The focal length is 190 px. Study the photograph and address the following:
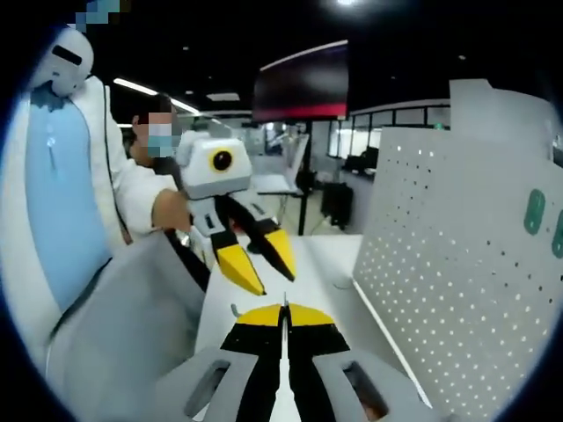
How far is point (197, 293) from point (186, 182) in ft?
0.90

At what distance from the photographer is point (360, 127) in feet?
14.81

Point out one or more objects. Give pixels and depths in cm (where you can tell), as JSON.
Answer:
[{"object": "person", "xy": [79, 220]}, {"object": "white table", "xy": [339, 256], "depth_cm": 55.0}]

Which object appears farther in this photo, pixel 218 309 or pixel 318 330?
pixel 218 309

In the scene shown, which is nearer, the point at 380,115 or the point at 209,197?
the point at 209,197

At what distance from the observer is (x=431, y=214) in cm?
21.1

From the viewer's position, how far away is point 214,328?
0.29 metres

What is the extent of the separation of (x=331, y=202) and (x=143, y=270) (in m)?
2.65

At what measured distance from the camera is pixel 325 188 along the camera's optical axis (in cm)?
282.1

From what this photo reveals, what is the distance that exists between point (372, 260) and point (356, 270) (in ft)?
0.24

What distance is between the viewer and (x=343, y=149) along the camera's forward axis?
477.1 cm

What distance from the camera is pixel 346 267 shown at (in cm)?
49.7

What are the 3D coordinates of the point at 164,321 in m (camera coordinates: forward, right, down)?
(0.235, -0.208, 0.180)

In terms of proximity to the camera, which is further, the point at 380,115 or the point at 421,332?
the point at 380,115

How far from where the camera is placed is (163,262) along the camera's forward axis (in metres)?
0.29

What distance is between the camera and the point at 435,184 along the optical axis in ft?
0.66

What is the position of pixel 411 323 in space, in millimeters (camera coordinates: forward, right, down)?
(222, 213, 180)

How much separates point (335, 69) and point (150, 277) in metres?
0.81
